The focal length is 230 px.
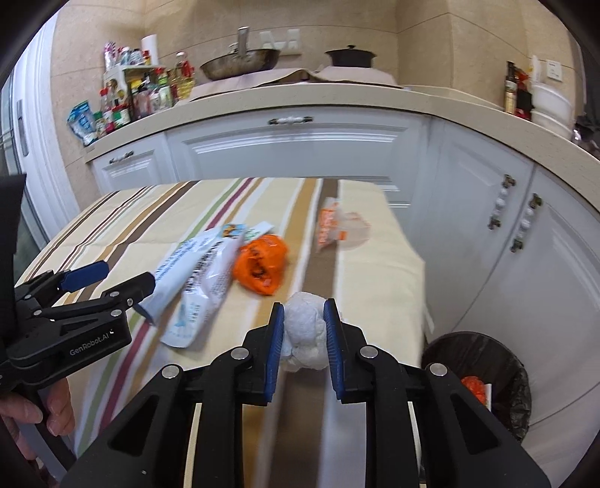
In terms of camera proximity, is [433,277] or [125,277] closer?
[125,277]

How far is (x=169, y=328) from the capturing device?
164mm

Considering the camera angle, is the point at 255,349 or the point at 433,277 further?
the point at 433,277

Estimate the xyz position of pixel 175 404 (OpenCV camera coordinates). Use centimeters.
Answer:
(-3.9, 4.7, 5.1)

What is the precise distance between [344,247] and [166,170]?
0.673 m

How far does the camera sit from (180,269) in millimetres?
193

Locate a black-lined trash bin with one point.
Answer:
[484,379]

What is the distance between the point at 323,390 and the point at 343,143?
619mm

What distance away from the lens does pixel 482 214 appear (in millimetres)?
390

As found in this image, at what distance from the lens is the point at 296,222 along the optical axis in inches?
11.11

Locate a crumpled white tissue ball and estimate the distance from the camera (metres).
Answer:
[306,330], 0.104 metres

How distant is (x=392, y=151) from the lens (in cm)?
60.4

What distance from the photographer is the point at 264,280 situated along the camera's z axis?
189 millimetres

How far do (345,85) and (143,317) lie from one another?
2.061 ft

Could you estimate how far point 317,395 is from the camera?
0.415ft

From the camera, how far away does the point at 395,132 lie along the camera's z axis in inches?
22.27

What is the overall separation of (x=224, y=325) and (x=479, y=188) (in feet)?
1.783

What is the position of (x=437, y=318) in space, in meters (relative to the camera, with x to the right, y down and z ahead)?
(0.419, 0.206, 0.614)

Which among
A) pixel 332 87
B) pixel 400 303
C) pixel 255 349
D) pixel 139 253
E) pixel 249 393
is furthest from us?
pixel 332 87
